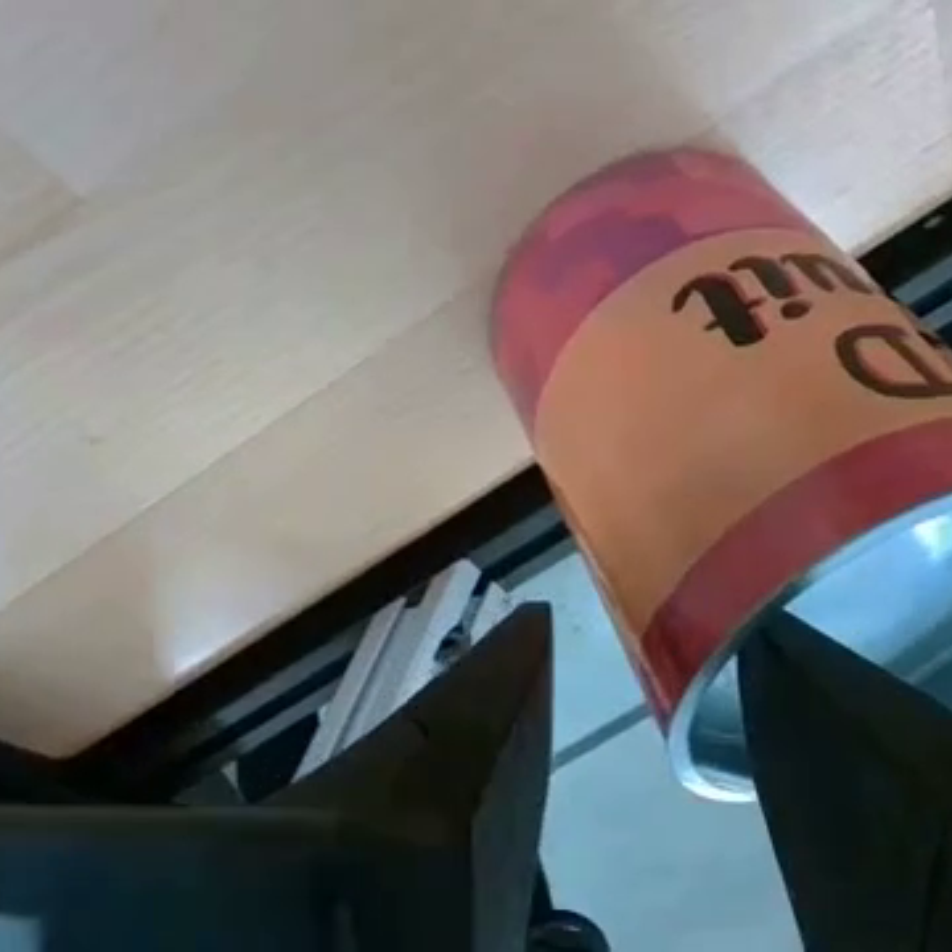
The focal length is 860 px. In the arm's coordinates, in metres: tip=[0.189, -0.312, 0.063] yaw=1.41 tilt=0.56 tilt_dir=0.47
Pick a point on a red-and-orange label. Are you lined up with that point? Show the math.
Red-and-orange label: pixel (768, 450)
Spot straight below the gripper: (641, 634)
Offset right in the image ≈ 0.014 m
Offset up in the image ≈ 0.026 m
Image right, in the arm's axes = (cos(yaw), sin(yaw)) = (cos(1.41), sin(1.41)) = (0.160, 0.987)
Image up, in the arm's axes = (-sin(yaw), cos(yaw)) = (-0.987, 0.160)
Move = offset right × image right + offset up × image up = 0.014 × (0.160, 0.987) + 0.026 × (-0.987, 0.160) = (-0.023, 0.018) m
Goal = tip + move = (0.189, -0.312) + (-0.023, 0.018) = (0.166, -0.294) m
Distance to move = √((-0.023)² + 0.018²) = 0.029 m
Lined up (within 0.02 m)? 0.029 ≥ 0.02, so no
